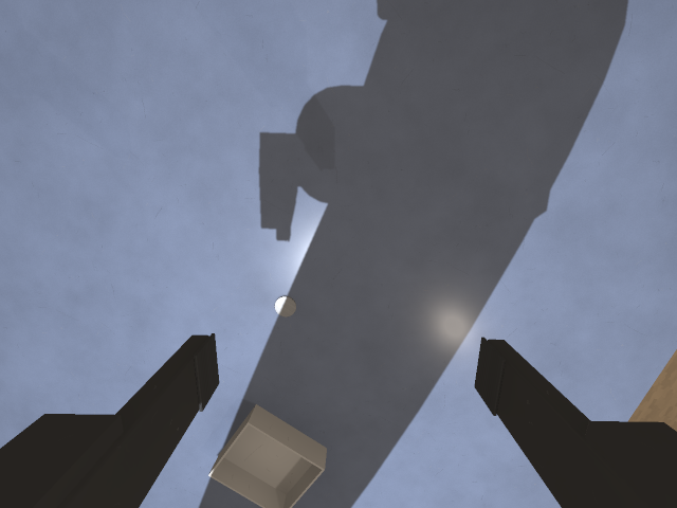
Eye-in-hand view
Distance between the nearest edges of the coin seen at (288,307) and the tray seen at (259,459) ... 4 inches
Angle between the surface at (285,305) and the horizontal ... 0 degrees
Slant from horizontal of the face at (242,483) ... 90 degrees
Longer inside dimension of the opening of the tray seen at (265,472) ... 3 inches
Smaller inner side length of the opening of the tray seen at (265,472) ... 3 inches
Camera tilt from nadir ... 13 degrees
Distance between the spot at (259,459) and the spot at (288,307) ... 7 inches
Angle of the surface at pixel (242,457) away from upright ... 90 degrees
